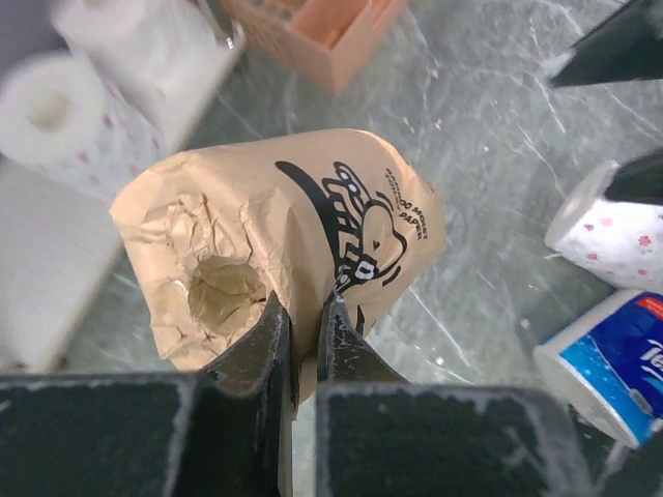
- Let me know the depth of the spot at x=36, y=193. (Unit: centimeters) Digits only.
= 47.3
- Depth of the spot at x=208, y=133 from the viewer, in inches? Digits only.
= 21.3
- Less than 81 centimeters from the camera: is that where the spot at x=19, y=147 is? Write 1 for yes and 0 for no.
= 1
